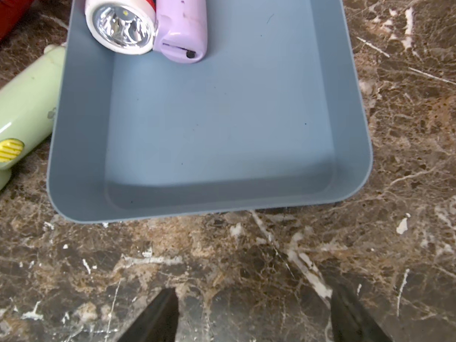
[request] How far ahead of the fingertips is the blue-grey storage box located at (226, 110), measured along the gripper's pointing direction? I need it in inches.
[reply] 4.9
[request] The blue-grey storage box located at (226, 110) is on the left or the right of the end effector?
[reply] left
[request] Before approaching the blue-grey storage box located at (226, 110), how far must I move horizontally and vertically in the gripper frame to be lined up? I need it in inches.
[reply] left: 0.9, then up: 1.3
